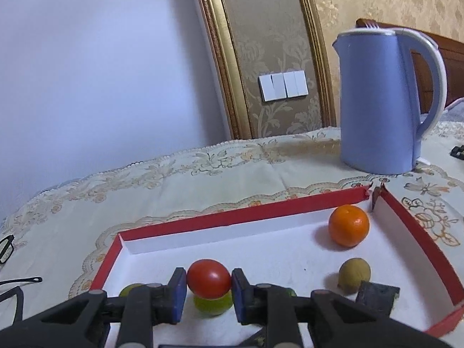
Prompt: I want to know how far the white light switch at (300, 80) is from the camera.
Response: ~80.3 centimetres

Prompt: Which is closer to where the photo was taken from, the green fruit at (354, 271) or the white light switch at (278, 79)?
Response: the green fruit

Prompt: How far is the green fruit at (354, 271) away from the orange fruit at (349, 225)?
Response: ~5.7 centimetres

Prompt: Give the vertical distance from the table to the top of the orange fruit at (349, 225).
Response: ~3.8 centimetres

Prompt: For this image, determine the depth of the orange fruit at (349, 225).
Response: ~23.0 centimetres

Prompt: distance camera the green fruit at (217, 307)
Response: ~20.3 centimetres

